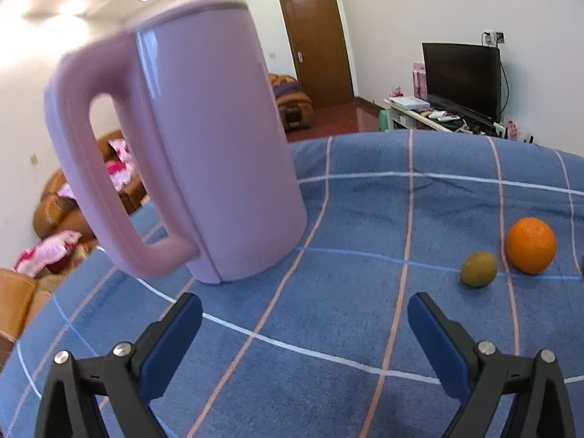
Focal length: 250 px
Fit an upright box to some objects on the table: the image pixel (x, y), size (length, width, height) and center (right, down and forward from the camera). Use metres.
1. green round fruit: [479, 270]; [0.027, 0.017, 0.020]; [0.132, 0.038, 0.141] m

